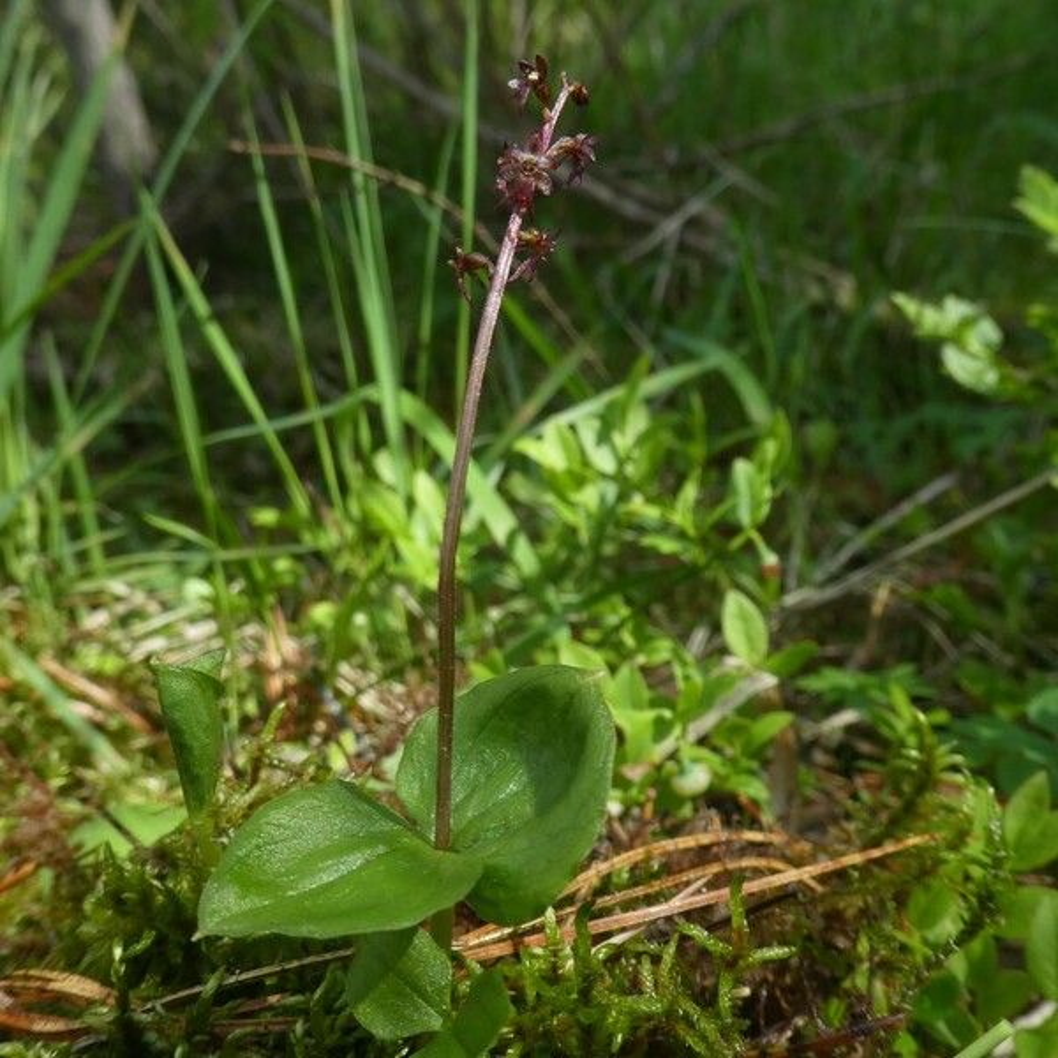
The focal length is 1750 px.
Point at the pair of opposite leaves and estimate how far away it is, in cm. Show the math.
Position in the image: (395, 859)
Opposite edges: (201, 926), (610, 743)
Size in pixels = √((610 − 201)² + (926 − 743)²) = 448 px
Physical size ≈ 4.2 cm
Distance from the camera = focal length × physical size / size in pixels = 1750 × 4.2 / 448 = 16.4 cm
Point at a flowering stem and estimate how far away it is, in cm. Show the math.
Position in the image: (466, 438)
Opposite edges: (438, 938), (543, 64)
Size in pixels = √((543 − 438)² + (938 − 64)²) = 880 px
Physical size ≈ 8.3 cm
Distance from the camera = focal length × physical size / size in pixels = 1750 × 8.3 / 880 = 16.5 cm
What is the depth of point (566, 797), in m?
0.16
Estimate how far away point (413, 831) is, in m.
0.17
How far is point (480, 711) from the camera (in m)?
0.18
